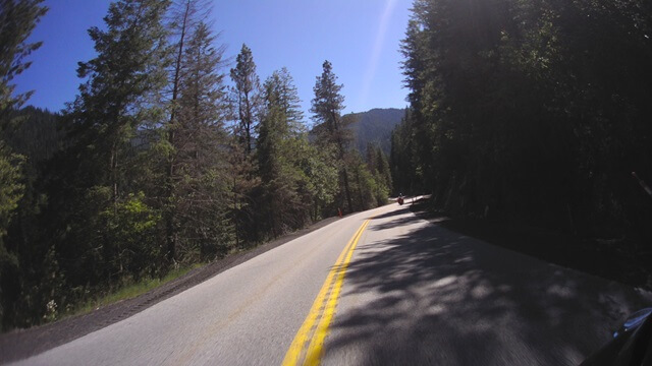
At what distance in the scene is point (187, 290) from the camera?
10234 mm

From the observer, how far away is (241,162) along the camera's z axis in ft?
101

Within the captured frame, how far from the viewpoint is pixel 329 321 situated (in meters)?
5.34

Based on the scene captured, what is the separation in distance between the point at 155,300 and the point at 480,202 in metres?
14.7

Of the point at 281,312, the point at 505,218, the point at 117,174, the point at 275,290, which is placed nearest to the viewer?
the point at 281,312

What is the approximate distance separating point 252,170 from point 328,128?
24.7m

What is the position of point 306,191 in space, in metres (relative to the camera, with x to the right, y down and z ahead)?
(-2.03, 0.88, 40.97)

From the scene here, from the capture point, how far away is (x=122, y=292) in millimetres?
12828

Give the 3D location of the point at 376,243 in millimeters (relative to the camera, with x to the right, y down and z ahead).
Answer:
(1744, 2096, 13867)

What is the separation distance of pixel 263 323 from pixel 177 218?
16.9 m

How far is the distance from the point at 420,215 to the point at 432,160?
18.8 ft

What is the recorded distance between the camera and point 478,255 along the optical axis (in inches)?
351

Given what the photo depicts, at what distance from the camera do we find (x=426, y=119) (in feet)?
98.2

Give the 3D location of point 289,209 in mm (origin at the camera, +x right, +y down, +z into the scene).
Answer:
(-3407, 2544, 37781)

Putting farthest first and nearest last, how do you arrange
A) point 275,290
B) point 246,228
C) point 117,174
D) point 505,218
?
point 246,228 → point 117,174 → point 505,218 → point 275,290

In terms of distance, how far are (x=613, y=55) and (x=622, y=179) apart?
2.71 m

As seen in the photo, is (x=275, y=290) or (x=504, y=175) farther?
(x=504, y=175)

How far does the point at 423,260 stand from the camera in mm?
9102

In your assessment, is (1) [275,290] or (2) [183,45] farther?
(2) [183,45]

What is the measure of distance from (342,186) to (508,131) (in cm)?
4826

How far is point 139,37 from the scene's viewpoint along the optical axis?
18.7 meters

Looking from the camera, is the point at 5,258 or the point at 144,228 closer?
the point at 5,258

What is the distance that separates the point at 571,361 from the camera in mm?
3314
